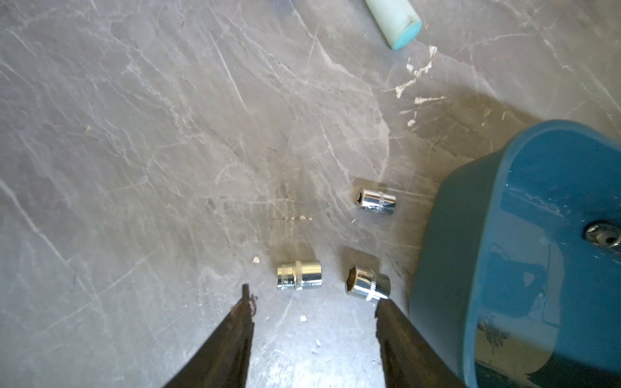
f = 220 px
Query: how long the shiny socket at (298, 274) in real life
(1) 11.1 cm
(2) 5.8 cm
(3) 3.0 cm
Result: (3) 3.0 cm
